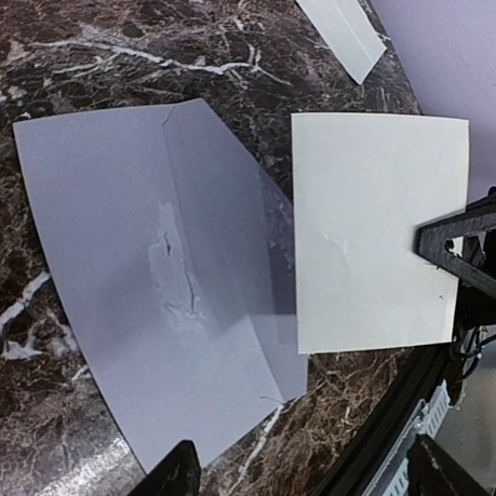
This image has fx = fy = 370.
In the camera's view, which way, left or right, should the grey paper envelope be pushed to move it away from the gripper? left
Which way does the grey paper envelope travel if it's shoved outward, away from the photo's middle, right or left? left
